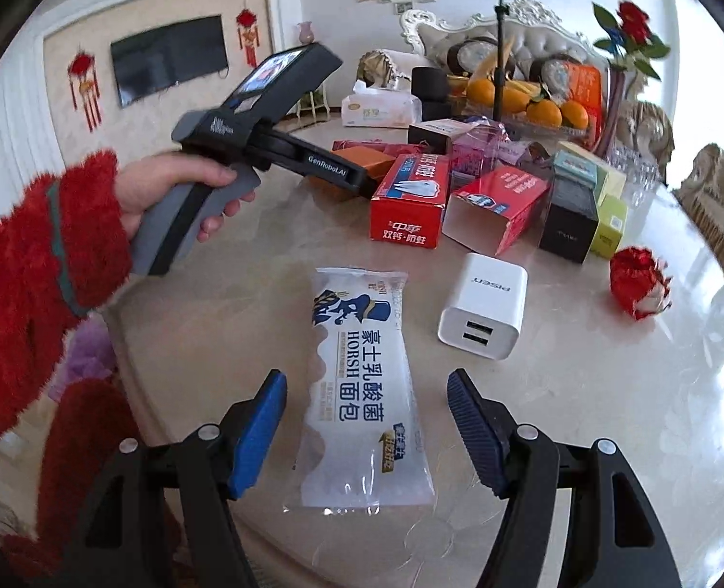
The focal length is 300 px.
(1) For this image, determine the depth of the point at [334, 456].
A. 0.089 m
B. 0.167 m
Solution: A
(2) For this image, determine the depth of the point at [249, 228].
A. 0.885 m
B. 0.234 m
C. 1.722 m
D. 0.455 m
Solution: B
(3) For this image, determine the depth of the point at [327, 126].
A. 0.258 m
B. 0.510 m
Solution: B
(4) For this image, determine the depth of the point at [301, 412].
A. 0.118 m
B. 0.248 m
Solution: A
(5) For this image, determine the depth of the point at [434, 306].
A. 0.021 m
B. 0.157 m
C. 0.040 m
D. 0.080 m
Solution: B
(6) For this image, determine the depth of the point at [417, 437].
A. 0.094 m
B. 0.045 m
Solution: A
